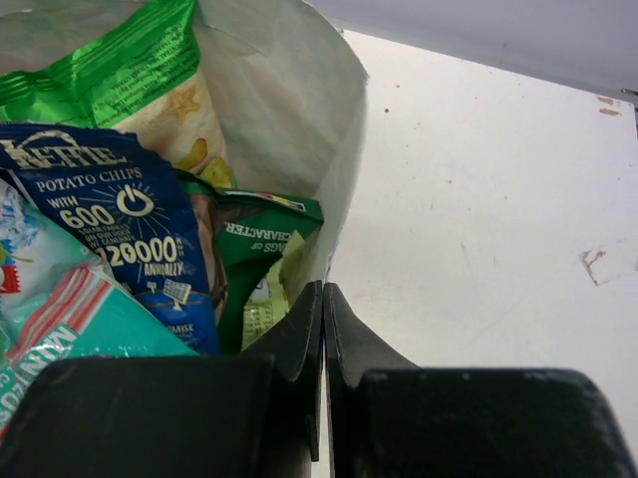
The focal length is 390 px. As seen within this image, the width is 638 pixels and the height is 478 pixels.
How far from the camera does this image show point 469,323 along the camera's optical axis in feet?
1.43

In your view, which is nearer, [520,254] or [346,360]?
[346,360]

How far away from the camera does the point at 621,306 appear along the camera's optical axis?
1.579ft

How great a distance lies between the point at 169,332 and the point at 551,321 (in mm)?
438

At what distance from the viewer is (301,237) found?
0.21 m

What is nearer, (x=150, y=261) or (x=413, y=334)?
(x=150, y=261)

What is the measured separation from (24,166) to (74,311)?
0.06 metres

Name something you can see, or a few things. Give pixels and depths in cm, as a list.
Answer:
- dark blue packet (110, 228): 17.2 cm
- dark green packet (259, 254): 21.3 cm

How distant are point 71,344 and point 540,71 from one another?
0.64m

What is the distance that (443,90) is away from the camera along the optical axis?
507 mm

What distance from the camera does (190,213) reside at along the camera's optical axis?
179mm

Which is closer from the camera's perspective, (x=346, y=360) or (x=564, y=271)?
(x=346, y=360)

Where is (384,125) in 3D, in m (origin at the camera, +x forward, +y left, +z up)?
(0.477, -0.070, 0.145)

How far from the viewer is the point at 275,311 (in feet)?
0.66

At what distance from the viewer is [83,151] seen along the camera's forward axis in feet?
0.49

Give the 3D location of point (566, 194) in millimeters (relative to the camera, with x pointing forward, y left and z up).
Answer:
(505, -312, 66)

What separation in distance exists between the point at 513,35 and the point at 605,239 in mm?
294

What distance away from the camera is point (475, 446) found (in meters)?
0.03
